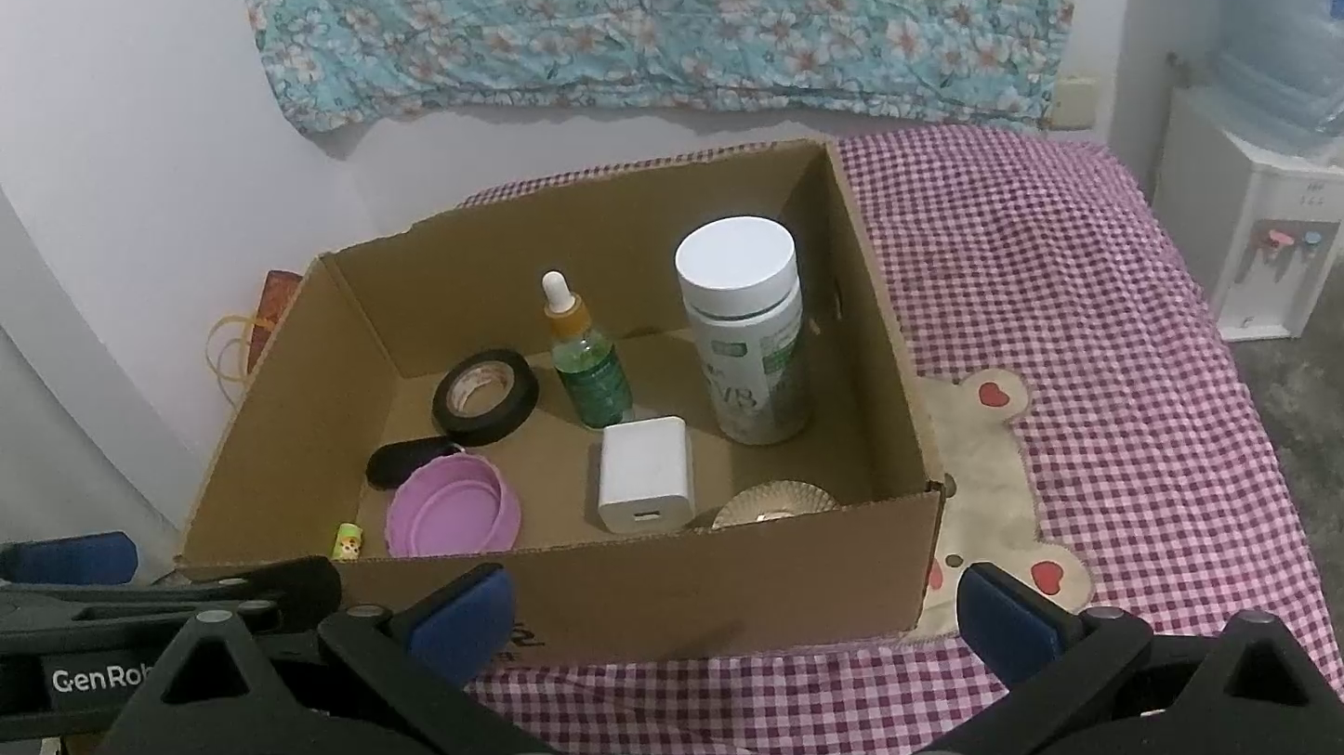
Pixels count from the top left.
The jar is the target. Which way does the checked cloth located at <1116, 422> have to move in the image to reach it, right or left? left
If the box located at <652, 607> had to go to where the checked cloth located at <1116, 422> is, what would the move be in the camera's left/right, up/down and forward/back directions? right by 23 cm, up by 6 cm, forward by 9 cm
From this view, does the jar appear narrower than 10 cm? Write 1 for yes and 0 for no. 1
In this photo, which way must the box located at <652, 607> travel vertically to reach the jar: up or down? up
